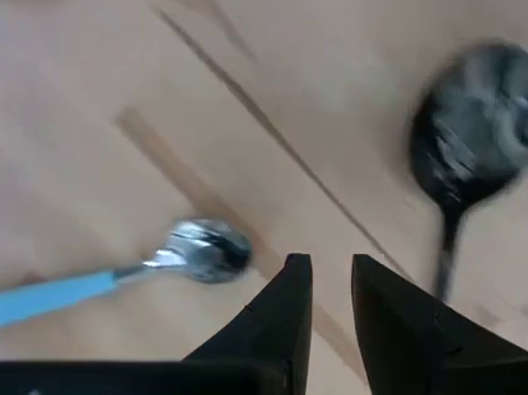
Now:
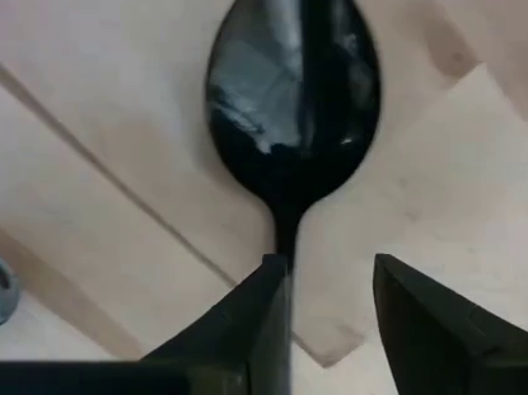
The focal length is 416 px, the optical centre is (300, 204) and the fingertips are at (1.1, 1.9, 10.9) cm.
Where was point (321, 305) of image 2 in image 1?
[468, 290]
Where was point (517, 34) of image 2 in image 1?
out of view
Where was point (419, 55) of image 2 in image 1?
out of view
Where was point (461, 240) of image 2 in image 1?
out of view
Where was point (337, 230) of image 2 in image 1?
[488, 232]
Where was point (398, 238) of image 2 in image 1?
out of view
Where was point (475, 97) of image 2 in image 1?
out of view
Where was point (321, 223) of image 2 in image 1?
[476, 226]
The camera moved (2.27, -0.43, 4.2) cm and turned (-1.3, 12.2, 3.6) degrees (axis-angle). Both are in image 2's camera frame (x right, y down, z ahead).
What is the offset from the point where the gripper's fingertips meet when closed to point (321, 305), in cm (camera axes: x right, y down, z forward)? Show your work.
Same point in image 1: (468, 290)
Lens distortion: small
Corrected for the turn = (468, 290) rotated by (1.3, -12.2, -3.6) degrees = (376, 268)
Parallax in x = 376 - 321 = 55 px
Pixels from centre = 376 - 300 = 76 px
Depth = (focal length * move right - pixels from centre * move ahead) / parallax = (416 * 2.27 - 76 * 4.2) / 55 = (944.32 - 319.2) / 55 = 625.12 / 55 = 11.4 cm
Right of the camera = (x - centre x) * depth / focal length = (321 - 300) * 11.4 / 416 = 0.6 cm
Down from the camera = (y - centre y) * depth / focal length = (305 - 204) * 11.4 / 416 = 2.8 cm
From the fingertips = (right, down, depth) - fingertips = (0.6, 2.8, 11.4) - (1.1, 1.9, 10.9) = (-0.5, 0.9, 0.5) cm
Between the fingers? maybe
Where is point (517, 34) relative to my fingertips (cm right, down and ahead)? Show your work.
Same point in image 1: out of view, so can't triangulate
Depth ~ 9.7 cm
Right of the camera = (x - centre x) * depth / focal length = (517 - 300) * 9.7 / 416 = 5.1 cm
Down from the camera = (y - centre y) * depth / focal length = (34 - 204) * 9.7 / 416 = -4.0 cm
From the fingertips = (right, down, depth) - fingertips = (5.1, -4.0, 9.7) - (1.1, 1.9, 10.9) = (4.0, -5.9, -1.2) cm
Between the fingers? no
